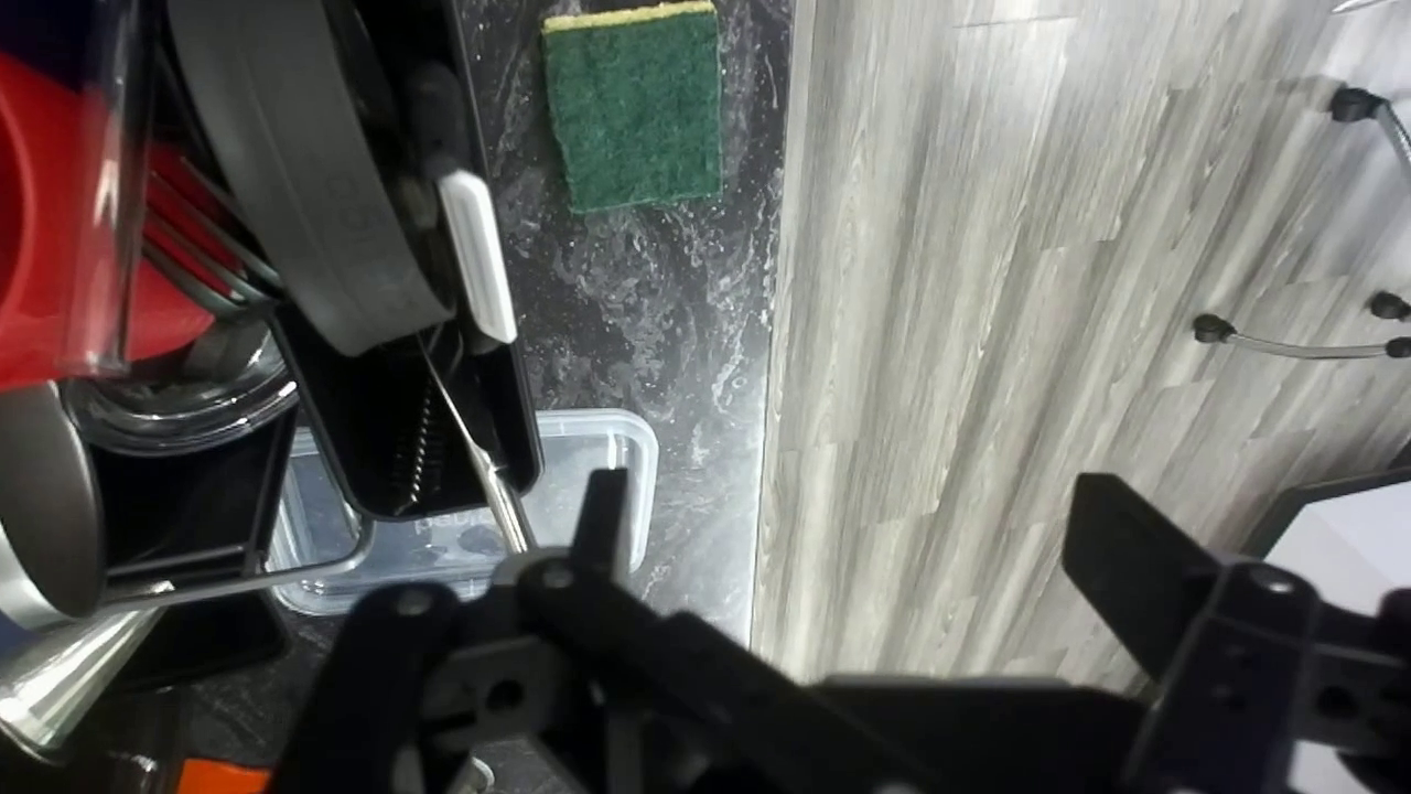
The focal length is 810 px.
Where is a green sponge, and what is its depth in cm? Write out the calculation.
Position in the image: (629, 58)
Edges: (552, 116), (718, 97)
Span in pixels = √((718 - 552)² + (116 - 97)²) = 167 px
Physical span ≈ 7.0 cm
Depth = focal length · physical span / span in pixels = 810 · 7.0 / 167 = 34.0 cm
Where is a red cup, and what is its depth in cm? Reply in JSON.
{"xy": [46, 202], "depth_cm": 13.1}
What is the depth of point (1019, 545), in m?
2.430
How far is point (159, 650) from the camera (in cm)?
47.2
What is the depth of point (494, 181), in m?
0.360
